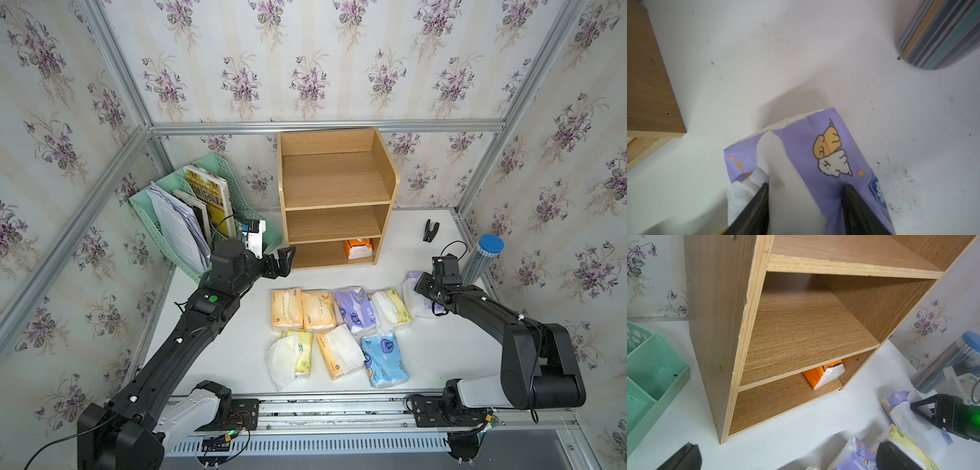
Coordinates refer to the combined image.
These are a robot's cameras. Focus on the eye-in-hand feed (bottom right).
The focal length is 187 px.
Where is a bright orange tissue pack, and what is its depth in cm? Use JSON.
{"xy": [823, 373], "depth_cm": 41.3}
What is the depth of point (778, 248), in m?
0.135
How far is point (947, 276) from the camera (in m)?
0.656
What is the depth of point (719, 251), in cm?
16.9
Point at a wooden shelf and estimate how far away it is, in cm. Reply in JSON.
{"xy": [800, 325], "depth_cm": 34.5}
